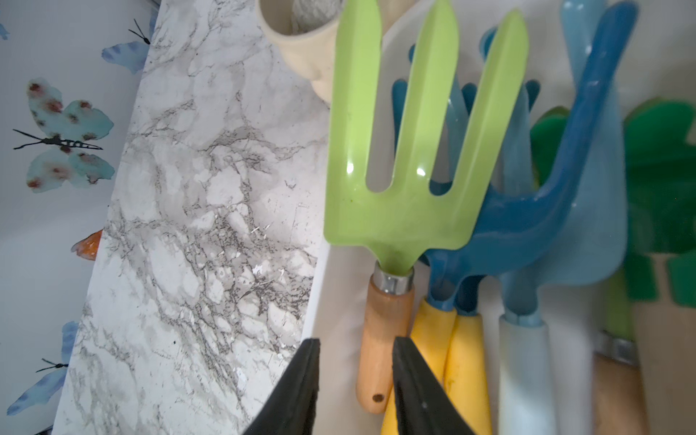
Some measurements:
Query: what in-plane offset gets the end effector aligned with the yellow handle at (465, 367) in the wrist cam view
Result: Roughly 2in right and 1in down.
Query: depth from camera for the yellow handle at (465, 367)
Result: Approximately 4in.
